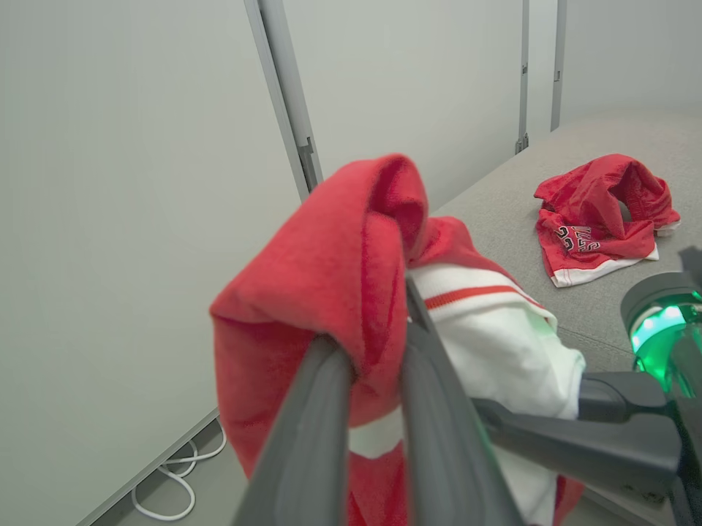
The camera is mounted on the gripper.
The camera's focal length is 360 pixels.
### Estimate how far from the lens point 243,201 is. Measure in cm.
It's roughly 68.4 centimetres from the lens.

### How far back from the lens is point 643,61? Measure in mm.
991 millimetres.

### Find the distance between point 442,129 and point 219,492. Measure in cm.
I get 104.6 centimetres.

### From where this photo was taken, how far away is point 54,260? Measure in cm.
Depth: 50.7 centimetres.

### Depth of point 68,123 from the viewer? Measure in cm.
That's 48.1 centimetres.

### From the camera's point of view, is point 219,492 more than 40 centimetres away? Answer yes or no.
yes

